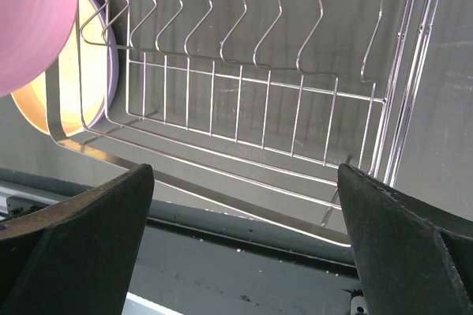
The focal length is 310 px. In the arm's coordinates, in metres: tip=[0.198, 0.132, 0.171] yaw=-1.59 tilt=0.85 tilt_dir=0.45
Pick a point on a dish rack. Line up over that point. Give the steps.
Dish rack: pixel (272, 52)
Where the gripper would land: (324, 129)
Offset right in the picture ≈ -0.052 m
Offset up in the picture ≈ 0.073 m
Picture right, in the arm's axes = (cos(yaw), sin(yaw)) = (cos(-1.59), sin(-1.59)) = (-0.019, -1.000)
Picture up, in the arm's axes = (-sin(yaw), cos(yaw)) = (1.000, -0.019)
Move = offset right * picture right + offset up * picture up = -0.052 * (-0.019, -1.000) + 0.073 * (1.000, -0.019) = (0.074, 0.051) m
Goal = tip + move = (0.198, 0.132) + (0.074, 0.051) = (0.272, 0.183) m
Distance to move = sqrt(0.074^2 + 0.051^2) = 0.090 m
Lined up before the move (within 0.02 m)? 0.090 >= 0.02, so no
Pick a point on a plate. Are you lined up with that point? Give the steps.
Plate: pixel (28, 98)
Where the gripper would land: (324, 129)
Offset right in the picture ≈ -0.416 m
Offset up in the picture ≈ 0.020 m
Picture right, in the arm's axes = (cos(yaw), sin(yaw)) = (cos(-1.59), sin(-1.59)) = (-0.019, -1.000)
Picture up, in the arm's axes = (-sin(yaw), cos(yaw)) = (1.000, -0.019)
Move = offset right * picture right + offset up * picture up = -0.416 * (-0.019, -1.000) + 0.020 * (1.000, -0.019) = (0.028, 0.416) m
Goal = tip + move = (0.198, 0.132) + (0.028, 0.416) = (0.226, 0.548) m
Distance to move = sqrt(0.028^2 + 0.416^2) = 0.417 m
Lined up (within 0.02 m)? 0.417 >= 0.02, so no
